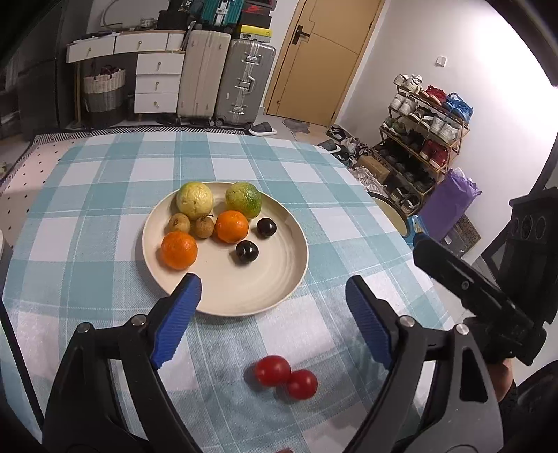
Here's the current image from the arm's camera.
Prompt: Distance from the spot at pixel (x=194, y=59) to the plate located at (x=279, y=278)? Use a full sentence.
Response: Going straight from the plate located at (x=279, y=278) to the spot at pixel (x=194, y=59) covers 161.4 centimeters.

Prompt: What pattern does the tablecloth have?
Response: It has broad blue and white stripes.

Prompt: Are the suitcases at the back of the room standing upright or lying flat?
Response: Standing upright

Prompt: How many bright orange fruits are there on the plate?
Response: There are two bright orange fruits on the plate.

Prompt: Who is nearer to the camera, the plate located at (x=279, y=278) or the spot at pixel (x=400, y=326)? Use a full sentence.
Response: Depth-wise, of the plate located at (x=279, y=278) and the spot at pixel (x=400, y=326), the nearer is the spot at pixel (x=400, y=326).

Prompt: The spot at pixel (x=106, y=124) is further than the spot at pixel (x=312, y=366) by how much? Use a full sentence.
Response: The front-to-back separation from the spot at pixel (x=312, y=366) back to the spot at pixel (x=106, y=124) is 100.9 centimeters.

